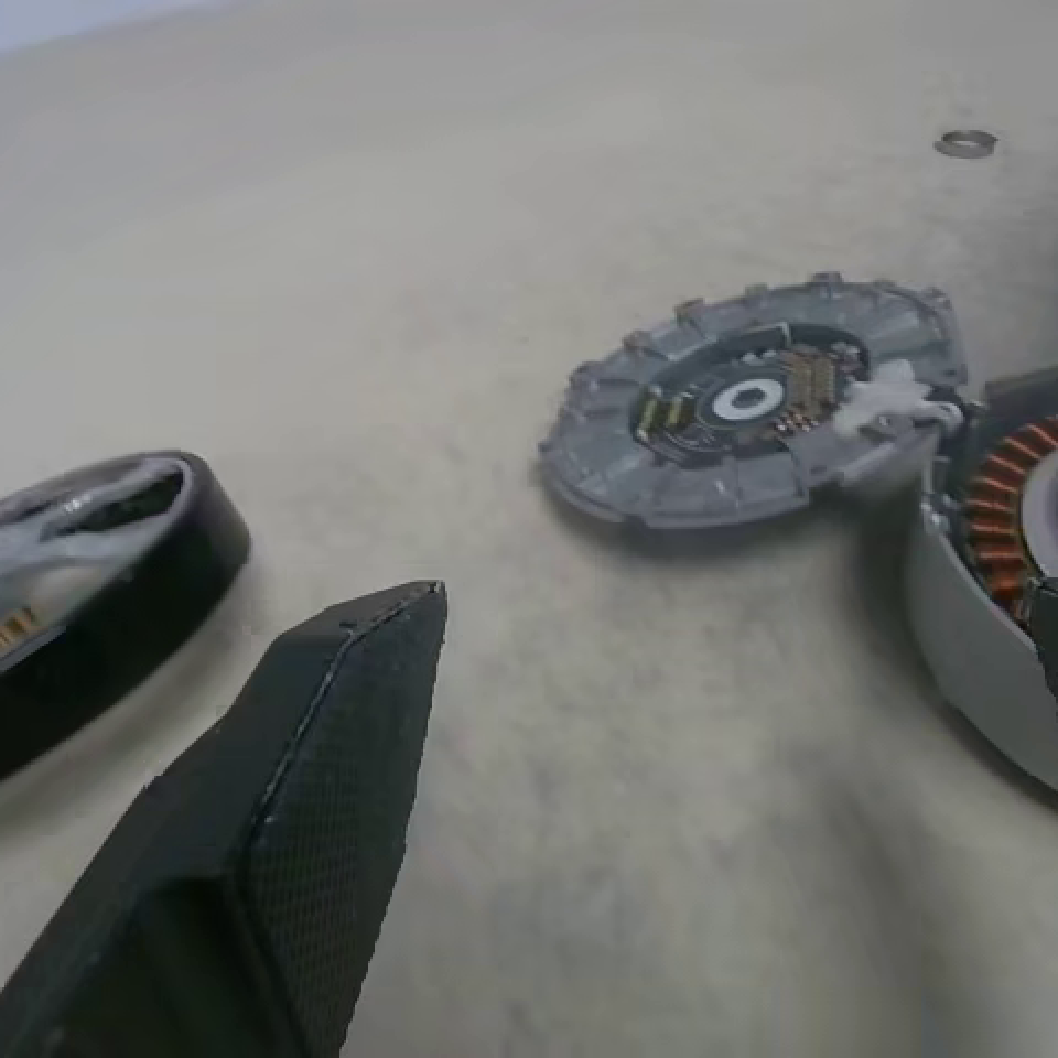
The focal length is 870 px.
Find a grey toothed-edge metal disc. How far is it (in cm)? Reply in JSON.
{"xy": [699, 428], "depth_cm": 18.2}
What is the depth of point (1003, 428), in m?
0.159
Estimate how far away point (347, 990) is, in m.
0.071
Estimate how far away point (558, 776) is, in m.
0.140
